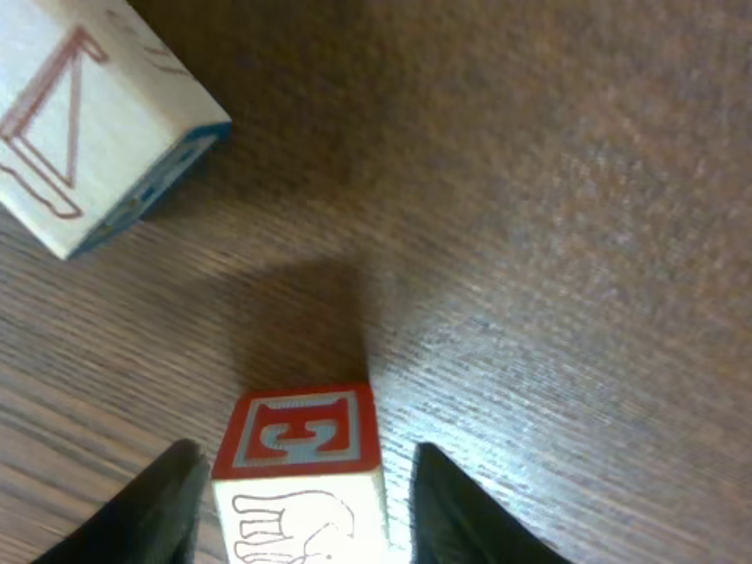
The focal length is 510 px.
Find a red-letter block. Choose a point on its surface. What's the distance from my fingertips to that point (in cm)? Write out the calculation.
Where the fingertips would meet: pixel (301, 467), depth ≈ 9.5 cm
Red-letter block: pixel (298, 472), depth ≈ 8.8 cm
Ahead = object depth − fingertip depth = 8.8 − 9.5 = -0.7 cm
Right of the fingertips ≈ -0.1 cm
Down from the fingertips ≈ -0.2 cm
Distance = √(ahead² + right² + down²) = √((-0.7)² + (-0.1)² + (-0.2)²) = 0.7 cm
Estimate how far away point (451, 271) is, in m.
0.106
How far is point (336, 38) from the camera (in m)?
0.094
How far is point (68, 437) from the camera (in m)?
0.125
